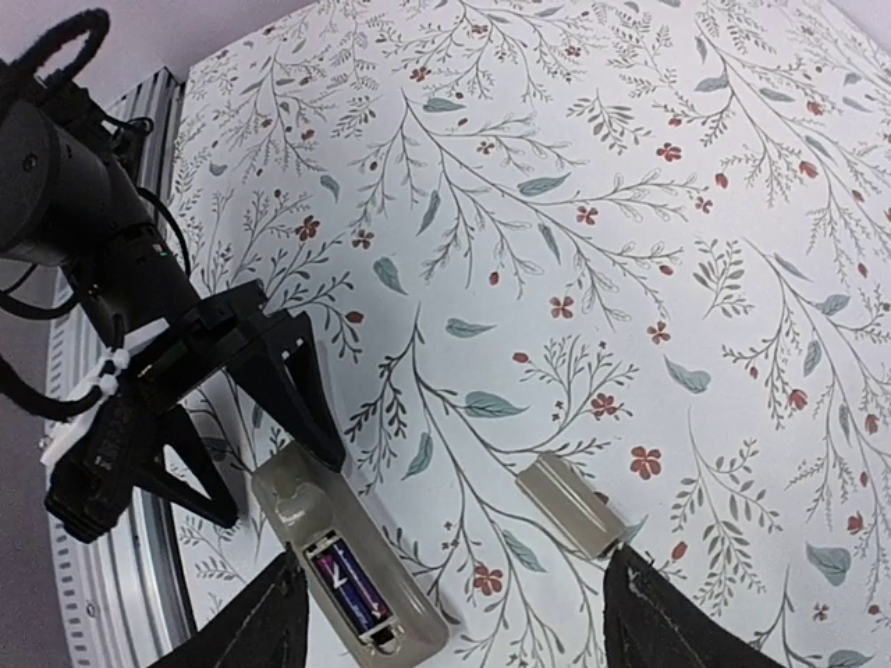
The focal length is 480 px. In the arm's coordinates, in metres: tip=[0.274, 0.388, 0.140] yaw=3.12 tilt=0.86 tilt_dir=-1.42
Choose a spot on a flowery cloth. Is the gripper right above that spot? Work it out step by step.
Flowery cloth: at (579, 230)
Going straight down, the gripper lands at: (508, 543)
Offset right in the picture ≈ 0.053 m
Offset up in the picture ≈ 0.168 m
Picture right, in the arm's axes = (cos(yaw), sin(yaw)) = (cos(3.12), sin(3.12)) = (-1.000, 0.022)
Picture up, in the arm's axes = (-sin(yaw), cos(yaw)) = (-0.022, -1.000)
Move = offset right · picture right + offset up · picture up = 0.053 · (-1.000, 0.022) + 0.168 · (-0.022, -1.000) = (-0.057, -0.167) m
New position = tip + move = (0.274, 0.388) + (-0.057, -0.167) = (0.217, 0.221) m
Distance to move = √((-0.057)² + (-0.167)²) = 0.176 m
Lined up (within 0.02 m)? 0.176 ≥ 0.02, so no
